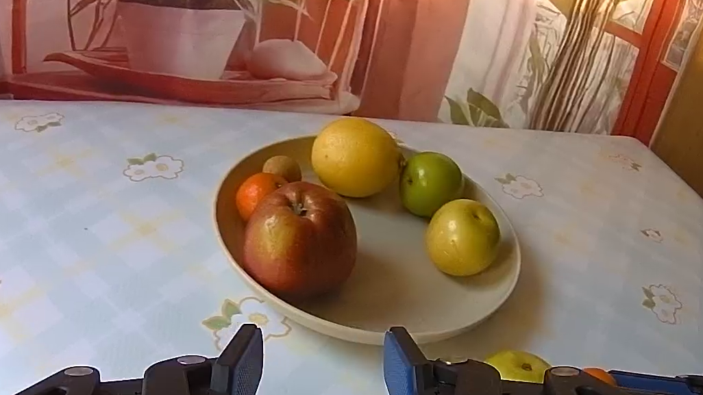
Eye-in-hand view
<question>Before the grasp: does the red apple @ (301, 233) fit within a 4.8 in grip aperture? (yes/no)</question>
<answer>yes</answer>
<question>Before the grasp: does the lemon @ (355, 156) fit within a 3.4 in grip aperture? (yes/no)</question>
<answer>yes</answer>
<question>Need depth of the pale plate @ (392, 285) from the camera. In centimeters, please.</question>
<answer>~30.2 cm</answer>
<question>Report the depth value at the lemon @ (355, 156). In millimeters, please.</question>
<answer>~338 mm</answer>
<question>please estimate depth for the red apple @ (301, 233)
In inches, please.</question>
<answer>~9.9 in</answer>
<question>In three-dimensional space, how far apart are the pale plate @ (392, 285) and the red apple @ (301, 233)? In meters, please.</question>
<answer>~0.081 m</answer>
